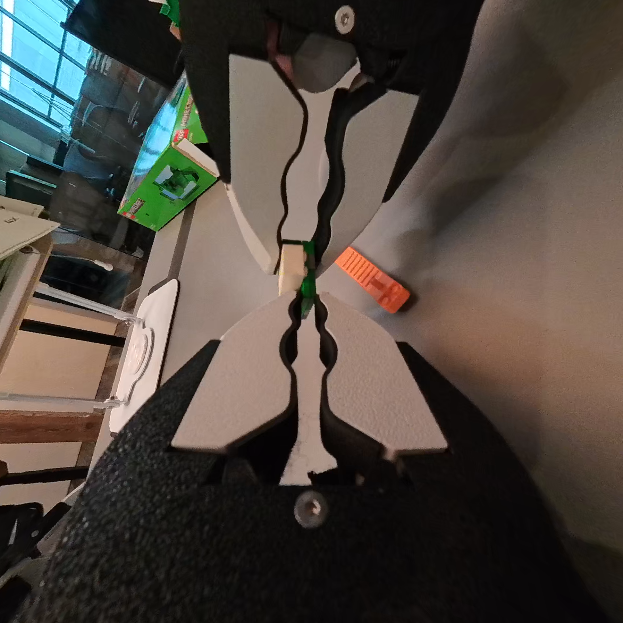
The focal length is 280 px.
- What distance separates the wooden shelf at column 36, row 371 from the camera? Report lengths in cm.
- About 277.1 cm.
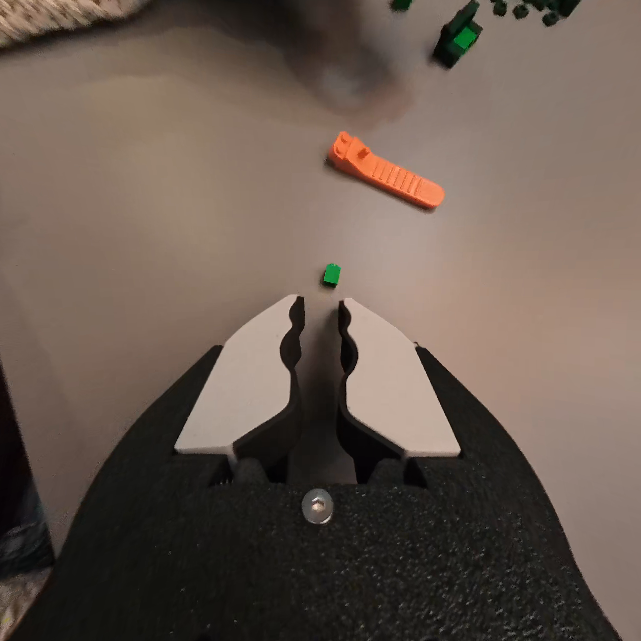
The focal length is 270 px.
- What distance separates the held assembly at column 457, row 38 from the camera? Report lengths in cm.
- About 17.8 cm.
